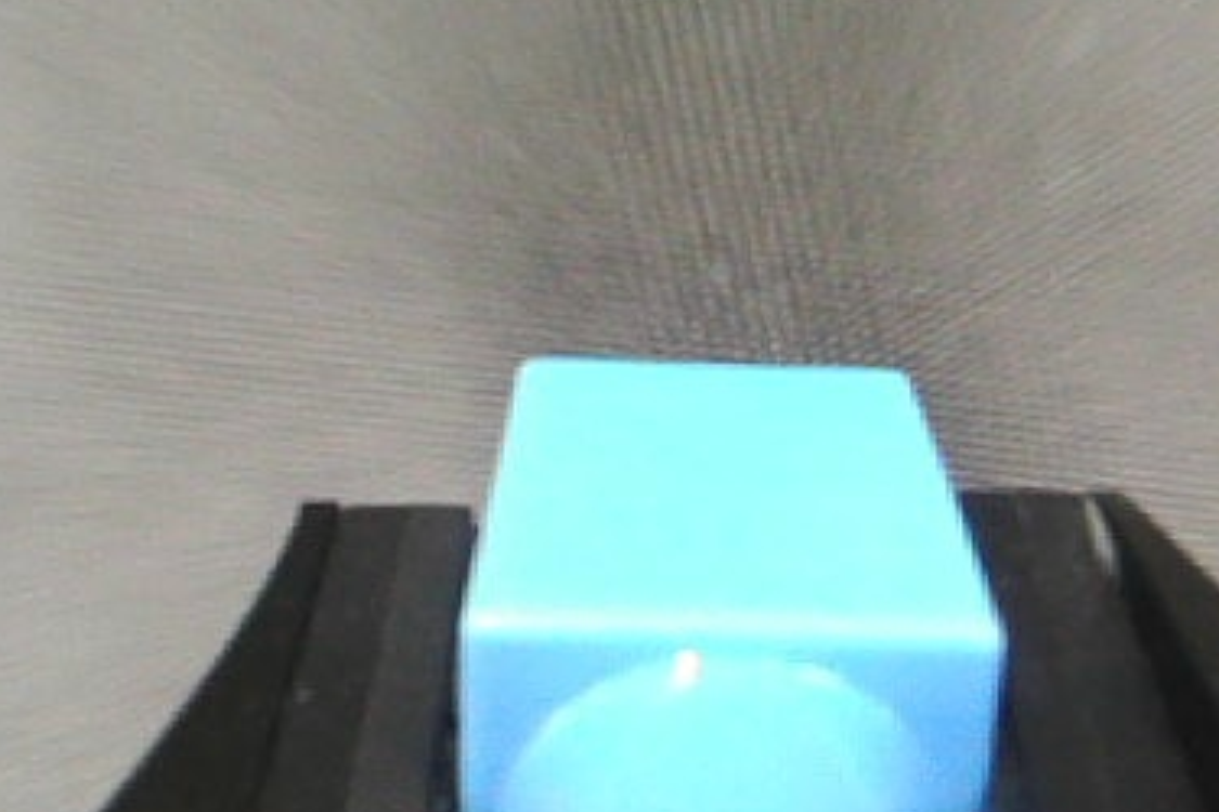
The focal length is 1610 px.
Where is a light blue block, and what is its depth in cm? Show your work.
Pixel: (733, 641)
Endpoints: (459, 688), (996, 688)
Span in the image = 996 − 459 = 537 px
True span ≈ 2.8 cm
Distance from the camera = focal length × true span ÷ span in the image = 1610 × 2.8 ÷ 537 = 8.4 cm
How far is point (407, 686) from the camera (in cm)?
9.1
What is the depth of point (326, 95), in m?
0.198
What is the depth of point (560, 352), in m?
0.201
